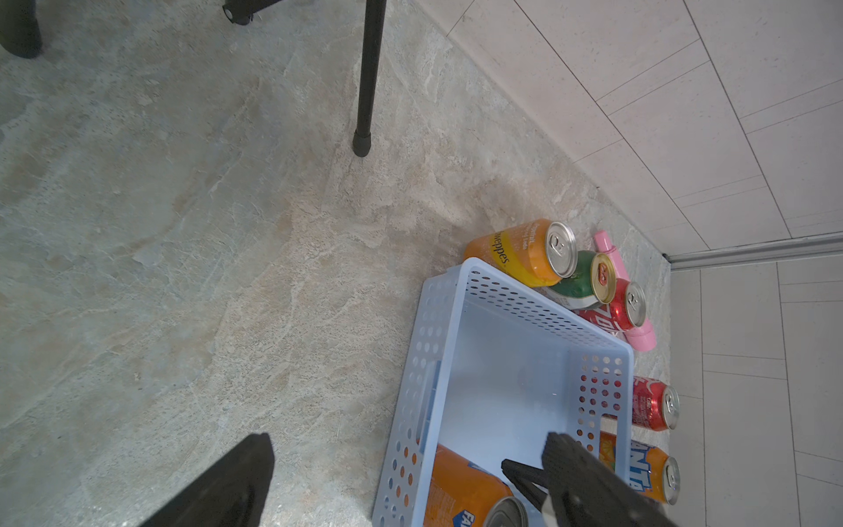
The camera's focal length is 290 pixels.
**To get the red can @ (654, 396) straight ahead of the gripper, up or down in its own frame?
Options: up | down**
down

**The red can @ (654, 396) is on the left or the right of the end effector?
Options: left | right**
right

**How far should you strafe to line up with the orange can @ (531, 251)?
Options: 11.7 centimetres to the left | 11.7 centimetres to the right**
11.7 centimetres to the right

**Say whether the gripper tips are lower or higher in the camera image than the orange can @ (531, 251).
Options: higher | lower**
lower

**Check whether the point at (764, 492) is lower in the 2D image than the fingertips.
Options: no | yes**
yes

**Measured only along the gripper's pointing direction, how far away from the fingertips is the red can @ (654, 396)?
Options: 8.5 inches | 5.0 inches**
8.5 inches

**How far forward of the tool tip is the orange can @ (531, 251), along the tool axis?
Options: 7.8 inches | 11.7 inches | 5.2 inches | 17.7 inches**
7.8 inches

